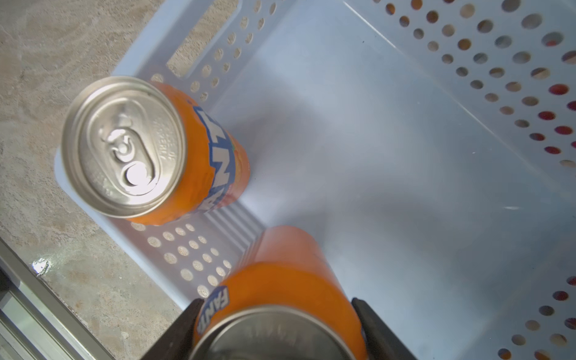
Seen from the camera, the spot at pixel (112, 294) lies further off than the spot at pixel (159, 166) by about 11.7 cm.
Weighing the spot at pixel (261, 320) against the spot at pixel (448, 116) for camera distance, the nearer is the spot at pixel (261, 320).
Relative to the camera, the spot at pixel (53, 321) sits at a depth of 19.9 cm.
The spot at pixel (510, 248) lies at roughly 18.8 cm from the camera.
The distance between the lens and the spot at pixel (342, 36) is 19.7 cm.
